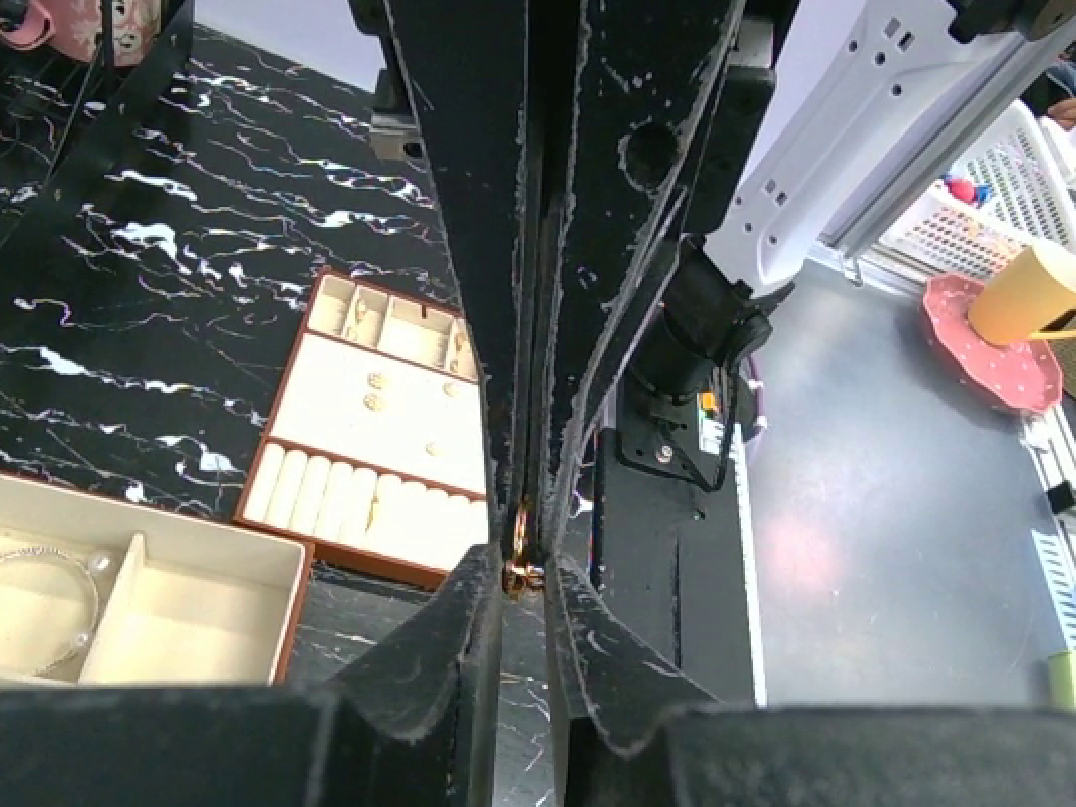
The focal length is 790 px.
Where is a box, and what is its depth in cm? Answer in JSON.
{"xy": [366, 472], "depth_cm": 49.0}
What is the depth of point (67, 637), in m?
0.392
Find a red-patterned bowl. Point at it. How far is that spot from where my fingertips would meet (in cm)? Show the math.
Where the fingertips would meet: at (526, 572), depth ~ 14.9 cm
Red-patterned bowl: at (1018, 378), depth ~ 88.5 cm
Forward = object depth - fingertip depth = 88.5 - 14.9 = 73.6 cm
Right of the fingertips ~ 55.2 cm
Down from the fingertips ~ -12.5 cm
Straight-line distance = sqrt(forward**2 + right**2 + down**2) = sqrt(73.6**2 + 55.2**2 + (-12.5)**2) = 92.8 cm
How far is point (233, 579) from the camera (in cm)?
43.7
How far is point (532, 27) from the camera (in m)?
0.103
